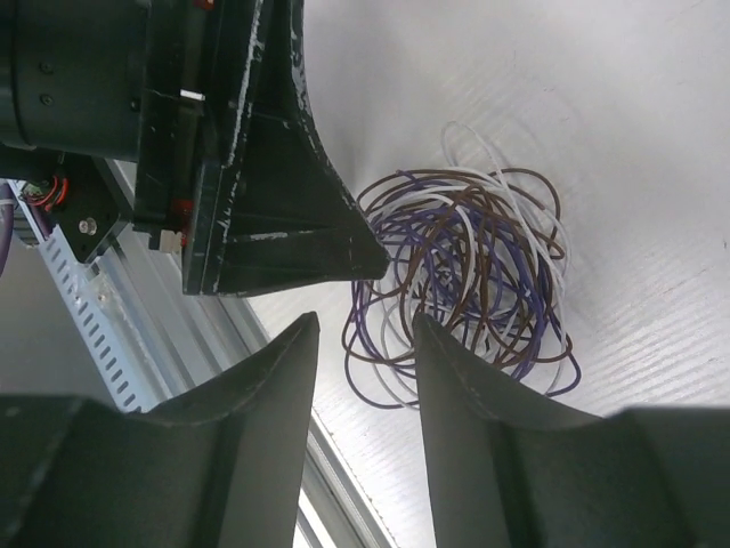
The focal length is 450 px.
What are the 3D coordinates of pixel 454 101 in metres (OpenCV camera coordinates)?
(0.045, -0.091, 0.227)

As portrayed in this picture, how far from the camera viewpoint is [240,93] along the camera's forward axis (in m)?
0.116

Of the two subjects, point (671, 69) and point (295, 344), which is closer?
point (295, 344)

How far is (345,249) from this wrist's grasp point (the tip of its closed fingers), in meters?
0.039

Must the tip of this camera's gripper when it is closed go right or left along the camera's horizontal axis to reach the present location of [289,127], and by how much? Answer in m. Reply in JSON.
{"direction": "left", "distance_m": 0.022}

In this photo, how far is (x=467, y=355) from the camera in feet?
0.349

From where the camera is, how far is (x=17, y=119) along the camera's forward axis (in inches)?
4.91

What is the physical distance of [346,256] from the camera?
176 millimetres

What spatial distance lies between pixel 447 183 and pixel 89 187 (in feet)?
0.925

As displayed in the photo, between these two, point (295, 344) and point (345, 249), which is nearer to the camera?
point (295, 344)

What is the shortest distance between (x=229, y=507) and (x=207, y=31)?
12.0 cm

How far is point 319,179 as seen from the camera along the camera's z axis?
0.153 metres

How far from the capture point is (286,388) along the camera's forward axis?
0.102 m

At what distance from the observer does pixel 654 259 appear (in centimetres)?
19.4

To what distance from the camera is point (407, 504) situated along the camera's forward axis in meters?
0.253

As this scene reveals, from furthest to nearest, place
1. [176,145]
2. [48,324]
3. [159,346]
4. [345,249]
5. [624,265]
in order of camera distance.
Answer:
[48,324], [159,346], [624,265], [345,249], [176,145]

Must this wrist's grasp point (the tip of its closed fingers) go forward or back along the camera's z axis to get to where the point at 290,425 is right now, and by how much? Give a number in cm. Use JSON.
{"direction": "back", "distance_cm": 4.2}

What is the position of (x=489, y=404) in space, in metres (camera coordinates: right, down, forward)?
(0.022, 0.022, 0.078)

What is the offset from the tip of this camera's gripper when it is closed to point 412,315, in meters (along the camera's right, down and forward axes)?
(0.026, 0.001, 0.087)

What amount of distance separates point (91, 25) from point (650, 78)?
21.1cm

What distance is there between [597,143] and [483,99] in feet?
0.190

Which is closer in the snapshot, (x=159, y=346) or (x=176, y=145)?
(x=176, y=145)

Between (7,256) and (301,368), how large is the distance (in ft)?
1.435

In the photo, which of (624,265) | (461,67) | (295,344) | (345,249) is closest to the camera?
(295,344)

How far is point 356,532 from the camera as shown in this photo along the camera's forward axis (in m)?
0.271

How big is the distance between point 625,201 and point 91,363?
0.404m

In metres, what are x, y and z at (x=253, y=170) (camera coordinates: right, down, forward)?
(-0.036, -0.035, 0.141)
